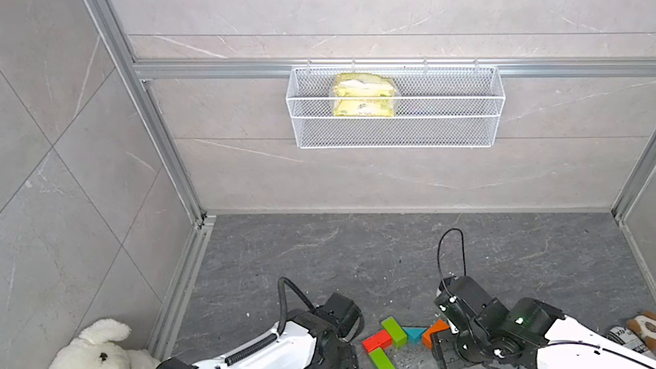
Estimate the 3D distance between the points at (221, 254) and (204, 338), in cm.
24.5
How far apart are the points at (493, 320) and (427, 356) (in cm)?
38.4
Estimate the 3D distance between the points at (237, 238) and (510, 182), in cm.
74.5
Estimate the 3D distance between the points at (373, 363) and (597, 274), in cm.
60.6
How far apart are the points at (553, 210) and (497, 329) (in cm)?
79.0
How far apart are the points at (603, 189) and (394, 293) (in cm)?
65.9
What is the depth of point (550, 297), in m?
1.06
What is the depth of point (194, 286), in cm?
108.2
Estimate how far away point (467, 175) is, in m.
1.19
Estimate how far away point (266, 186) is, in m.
1.21
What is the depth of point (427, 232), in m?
1.19
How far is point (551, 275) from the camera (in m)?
1.10
